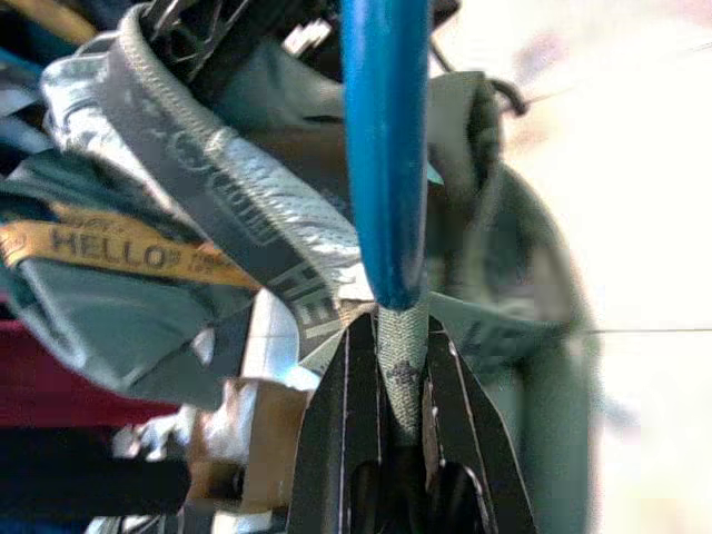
- which nearer the spot at (664, 140) or the grey printed waistband at (224, 189): the grey printed waistband at (224, 189)
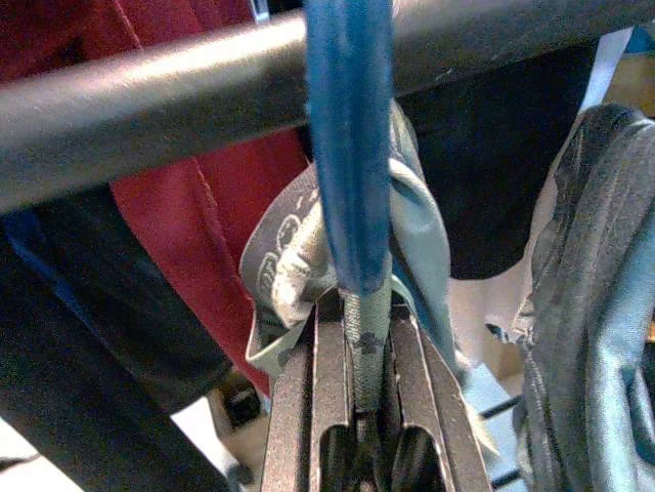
- which nearer the spot at (375, 366) or the black rail at (134, 114): the spot at (375, 366)
